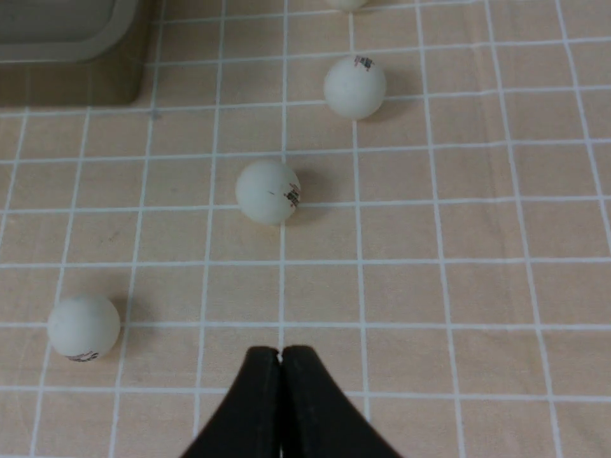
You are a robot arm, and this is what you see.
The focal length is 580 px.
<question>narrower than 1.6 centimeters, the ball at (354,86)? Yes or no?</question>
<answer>No.</answer>
